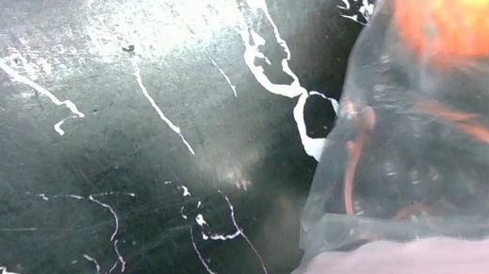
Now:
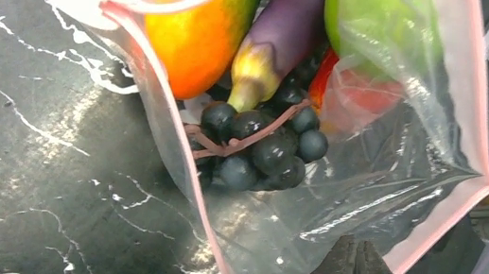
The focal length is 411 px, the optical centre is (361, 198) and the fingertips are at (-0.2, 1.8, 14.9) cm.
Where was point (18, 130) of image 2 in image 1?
[124, 88]
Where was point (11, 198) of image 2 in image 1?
[70, 174]
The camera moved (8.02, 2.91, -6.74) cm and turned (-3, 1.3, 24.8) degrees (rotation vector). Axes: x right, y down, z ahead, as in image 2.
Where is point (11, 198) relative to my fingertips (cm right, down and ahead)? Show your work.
Match in image 1: (70, 174)
Lens distortion: small
Corrected for the turn = (70, 174) rotated by (3, -1.3, -24.8) degrees = (70, 281)
Parallax in y = 281 − 198 = 83 px
Pixels from centre = 281 − 198 = 83 px
Depth = (focal length × move down − pixels from centre × move ahead) ÷ parallax = (411 × 2.91 − 83 × (-6.74)) ÷ 83 = (1196.01 − (-559.42)) ÷ 83 = 1755.43 ÷ 83 = 21.1 cm
Right of the camera ≈ -18.3 cm
Down from the camera ≈ 0.0 cm
Offset = (right, down, depth) − fingertips = (-18.3, 0.0, 21.1) − (-0.2, 1.8, 14.9) = (-18.1, -1.8, 6.2) cm
Would the fingertips close on that exact spot? no
